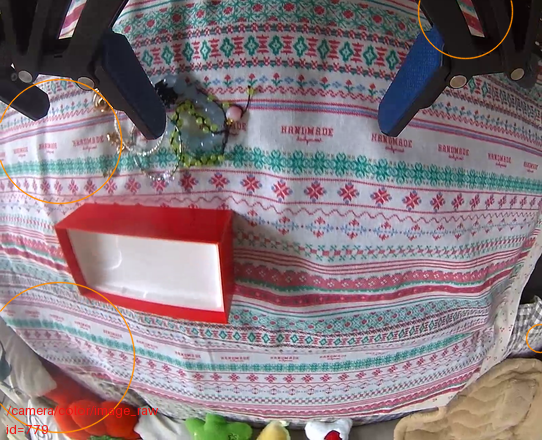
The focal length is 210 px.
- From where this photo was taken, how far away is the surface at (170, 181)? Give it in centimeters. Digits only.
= 21.0
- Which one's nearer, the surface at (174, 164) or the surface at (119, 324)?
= surface at (174, 164)
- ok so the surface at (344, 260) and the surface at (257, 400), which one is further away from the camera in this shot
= surface at (257, 400)
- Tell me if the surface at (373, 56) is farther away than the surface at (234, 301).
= No.
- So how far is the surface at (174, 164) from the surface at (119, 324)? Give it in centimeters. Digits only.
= 28.5
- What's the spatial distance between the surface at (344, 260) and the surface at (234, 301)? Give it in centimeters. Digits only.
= 13.2
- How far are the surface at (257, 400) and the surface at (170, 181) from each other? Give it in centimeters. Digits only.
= 37.3
